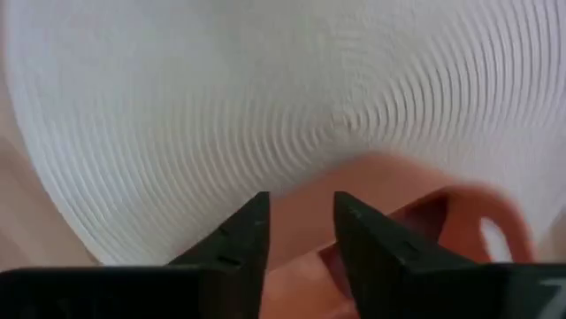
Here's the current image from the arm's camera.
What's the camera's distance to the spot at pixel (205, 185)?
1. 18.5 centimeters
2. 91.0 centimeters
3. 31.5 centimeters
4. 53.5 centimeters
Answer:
1. 18.5 centimeters
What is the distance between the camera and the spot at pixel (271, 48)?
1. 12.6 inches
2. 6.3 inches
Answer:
2. 6.3 inches
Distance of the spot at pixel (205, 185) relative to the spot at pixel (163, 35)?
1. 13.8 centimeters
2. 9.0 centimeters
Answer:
2. 9.0 centimeters
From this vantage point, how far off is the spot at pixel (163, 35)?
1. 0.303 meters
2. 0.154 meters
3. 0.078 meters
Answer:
2. 0.154 meters
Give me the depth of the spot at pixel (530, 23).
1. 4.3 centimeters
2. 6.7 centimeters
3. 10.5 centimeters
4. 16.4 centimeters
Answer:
4. 16.4 centimeters
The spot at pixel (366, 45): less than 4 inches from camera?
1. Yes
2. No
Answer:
2. No
